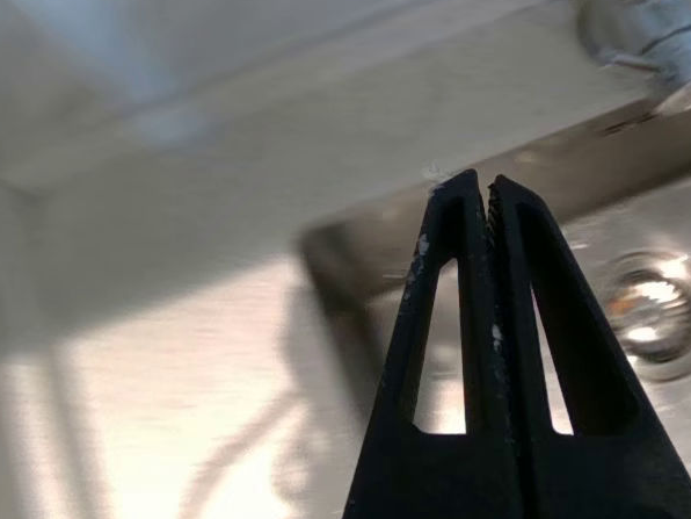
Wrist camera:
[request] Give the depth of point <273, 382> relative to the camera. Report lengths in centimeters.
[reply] 48.5 centimeters.
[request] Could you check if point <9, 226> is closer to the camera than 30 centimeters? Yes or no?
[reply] No.
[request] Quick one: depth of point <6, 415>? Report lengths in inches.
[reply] Looks like 19.6 inches.
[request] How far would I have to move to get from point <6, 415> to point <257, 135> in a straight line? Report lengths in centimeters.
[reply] Approximately 23.8 centimeters.
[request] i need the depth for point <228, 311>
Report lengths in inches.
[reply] Maybe 19.7 inches.
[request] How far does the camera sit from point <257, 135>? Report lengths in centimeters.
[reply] That's 51.9 centimeters.
